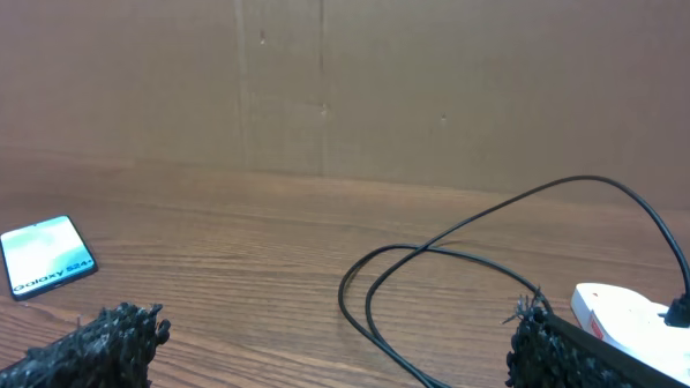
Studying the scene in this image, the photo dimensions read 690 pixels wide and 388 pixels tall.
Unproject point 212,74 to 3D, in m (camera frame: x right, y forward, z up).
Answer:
(-0.228, 0.636, 0.206)

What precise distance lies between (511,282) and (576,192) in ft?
0.894

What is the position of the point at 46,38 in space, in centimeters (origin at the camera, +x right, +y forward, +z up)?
(-55.4, 67.4, 28.9)

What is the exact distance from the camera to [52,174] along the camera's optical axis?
2.182 ft

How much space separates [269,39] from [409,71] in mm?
229

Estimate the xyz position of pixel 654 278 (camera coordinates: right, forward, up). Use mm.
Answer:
(340, 415, -93)

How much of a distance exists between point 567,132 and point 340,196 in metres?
0.352

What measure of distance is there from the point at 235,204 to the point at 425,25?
38.5cm

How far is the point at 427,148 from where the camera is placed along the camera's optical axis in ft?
2.003

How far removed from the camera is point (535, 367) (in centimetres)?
8.7

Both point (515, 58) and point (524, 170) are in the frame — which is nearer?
point (515, 58)

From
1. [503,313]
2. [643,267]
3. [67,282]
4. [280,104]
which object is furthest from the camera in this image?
[280,104]

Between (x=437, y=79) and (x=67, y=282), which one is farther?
(x=437, y=79)

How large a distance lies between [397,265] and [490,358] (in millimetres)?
142

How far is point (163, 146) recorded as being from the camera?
714 mm

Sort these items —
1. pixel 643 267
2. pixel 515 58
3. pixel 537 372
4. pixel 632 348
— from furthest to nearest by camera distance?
pixel 515 58
pixel 643 267
pixel 632 348
pixel 537 372

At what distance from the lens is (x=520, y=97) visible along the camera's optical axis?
0.552 m

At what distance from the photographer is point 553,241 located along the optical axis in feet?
1.575

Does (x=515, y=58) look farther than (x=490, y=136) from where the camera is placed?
No

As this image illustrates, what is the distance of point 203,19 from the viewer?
1.974 feet

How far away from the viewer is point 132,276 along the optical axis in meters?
0.409

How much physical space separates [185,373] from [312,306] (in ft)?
0.409

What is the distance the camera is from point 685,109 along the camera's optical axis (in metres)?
0.514
